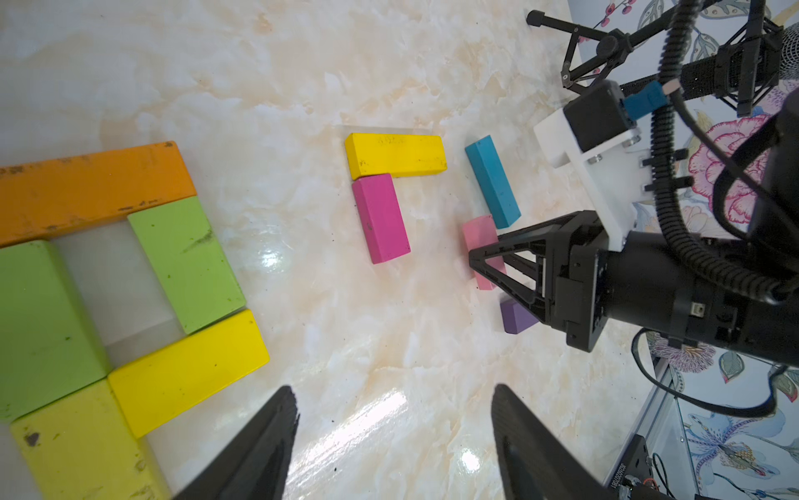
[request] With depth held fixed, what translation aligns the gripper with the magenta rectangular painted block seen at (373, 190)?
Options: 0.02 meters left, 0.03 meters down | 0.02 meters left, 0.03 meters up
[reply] 0.02 meters left, 0.03 meters up
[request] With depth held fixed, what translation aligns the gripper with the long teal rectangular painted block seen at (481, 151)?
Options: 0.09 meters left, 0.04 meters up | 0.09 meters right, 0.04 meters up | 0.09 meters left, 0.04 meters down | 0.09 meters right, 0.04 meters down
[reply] 0.09 meters right, 0.04 meters up
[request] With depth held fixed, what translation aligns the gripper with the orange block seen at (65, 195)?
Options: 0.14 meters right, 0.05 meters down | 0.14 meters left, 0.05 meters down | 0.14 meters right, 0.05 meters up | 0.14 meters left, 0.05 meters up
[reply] 0.14 meters left, 0.05 meters up
